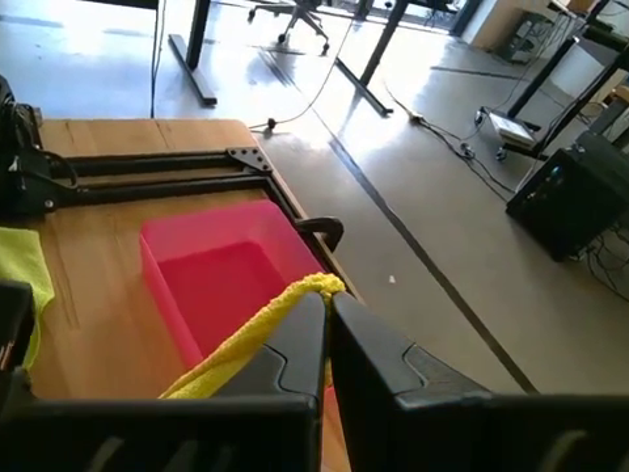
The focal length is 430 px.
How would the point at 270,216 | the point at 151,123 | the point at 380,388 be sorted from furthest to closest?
the point at 151,123 → the point at 270,216 → the point at 380,388

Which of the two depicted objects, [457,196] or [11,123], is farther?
[457,196]

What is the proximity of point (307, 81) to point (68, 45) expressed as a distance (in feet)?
5.073

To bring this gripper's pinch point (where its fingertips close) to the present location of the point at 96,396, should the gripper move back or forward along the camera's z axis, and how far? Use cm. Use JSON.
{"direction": "forward", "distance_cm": 27.8}

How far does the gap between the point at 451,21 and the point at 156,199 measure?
507.6 cm

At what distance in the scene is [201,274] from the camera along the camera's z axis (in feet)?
1.741

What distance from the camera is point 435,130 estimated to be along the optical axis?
10.686ft

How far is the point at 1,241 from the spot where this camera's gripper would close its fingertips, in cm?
45.5

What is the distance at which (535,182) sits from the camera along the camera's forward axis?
8.811ft

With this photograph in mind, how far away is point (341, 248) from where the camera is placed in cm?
199.8

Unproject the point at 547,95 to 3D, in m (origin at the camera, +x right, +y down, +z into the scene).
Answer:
(2.149, -1.307, 4.067)

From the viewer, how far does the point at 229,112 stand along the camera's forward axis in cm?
243.8

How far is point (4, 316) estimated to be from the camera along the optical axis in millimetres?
249

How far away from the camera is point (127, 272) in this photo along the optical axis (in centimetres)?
49.2

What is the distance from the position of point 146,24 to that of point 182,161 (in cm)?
270.9

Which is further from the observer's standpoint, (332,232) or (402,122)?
(402,122)

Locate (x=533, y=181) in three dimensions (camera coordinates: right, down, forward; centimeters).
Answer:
(134.2, -33.4, 269.3)

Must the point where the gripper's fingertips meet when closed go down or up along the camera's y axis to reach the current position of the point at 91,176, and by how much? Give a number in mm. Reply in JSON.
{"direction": "up", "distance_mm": 100}

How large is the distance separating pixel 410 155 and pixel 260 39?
151.4cm

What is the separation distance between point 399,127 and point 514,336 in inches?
65.43

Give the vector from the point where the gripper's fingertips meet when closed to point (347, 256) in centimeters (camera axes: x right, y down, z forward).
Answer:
(14.7, 7.4, 186.9)

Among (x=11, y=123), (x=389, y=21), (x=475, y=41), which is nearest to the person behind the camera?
(x=11, y=123)

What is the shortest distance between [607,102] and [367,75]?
1590 mm

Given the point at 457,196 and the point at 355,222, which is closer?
the point at 355,222

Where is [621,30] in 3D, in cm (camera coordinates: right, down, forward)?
(194.3, -130.2, 281.0)

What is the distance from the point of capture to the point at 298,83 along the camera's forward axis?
301.0cm

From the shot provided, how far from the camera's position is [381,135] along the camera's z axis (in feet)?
9.589
